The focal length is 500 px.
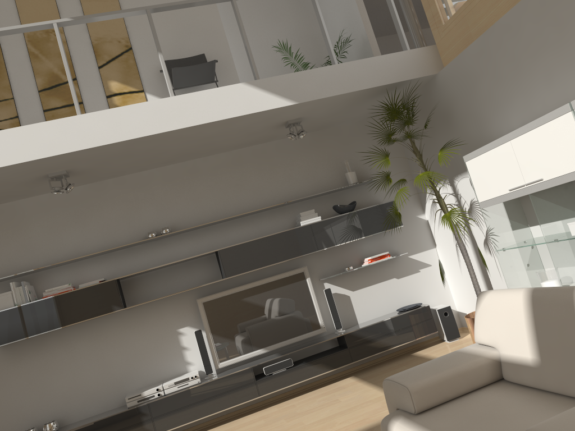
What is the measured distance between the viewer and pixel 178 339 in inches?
200

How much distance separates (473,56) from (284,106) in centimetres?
173

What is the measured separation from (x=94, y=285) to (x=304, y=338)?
7.12 feet

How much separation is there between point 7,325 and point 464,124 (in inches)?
183

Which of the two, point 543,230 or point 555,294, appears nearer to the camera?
point 555,294

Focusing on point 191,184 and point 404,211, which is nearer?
point 191,184

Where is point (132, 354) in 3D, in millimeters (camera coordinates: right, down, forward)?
(-1547, 1390, 4961)

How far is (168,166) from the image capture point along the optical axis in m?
5.35

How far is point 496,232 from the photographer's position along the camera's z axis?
4.23 m

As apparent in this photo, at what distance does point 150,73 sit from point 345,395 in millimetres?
3925

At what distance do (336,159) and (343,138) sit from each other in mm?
276

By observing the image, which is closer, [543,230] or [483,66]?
[543,230]

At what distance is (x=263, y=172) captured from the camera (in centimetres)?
557

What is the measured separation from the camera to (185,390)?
4.73m

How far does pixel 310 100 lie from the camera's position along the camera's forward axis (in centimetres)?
464

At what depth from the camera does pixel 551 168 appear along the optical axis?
134 inches

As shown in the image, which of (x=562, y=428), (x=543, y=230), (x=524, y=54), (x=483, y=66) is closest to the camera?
(x=562, y=428)

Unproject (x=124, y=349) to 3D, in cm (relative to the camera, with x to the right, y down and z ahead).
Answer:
(-162, 134, 495)

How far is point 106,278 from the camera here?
503 cm

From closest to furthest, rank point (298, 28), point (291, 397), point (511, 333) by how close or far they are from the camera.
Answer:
1. point (511, 333)
2. point (291, 397)
3. point (298, 28)

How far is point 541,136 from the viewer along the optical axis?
3.41 meters

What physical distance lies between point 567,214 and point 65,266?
4500 mm

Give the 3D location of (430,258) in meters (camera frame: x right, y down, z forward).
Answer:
(1.67, 0.51, 5.83)
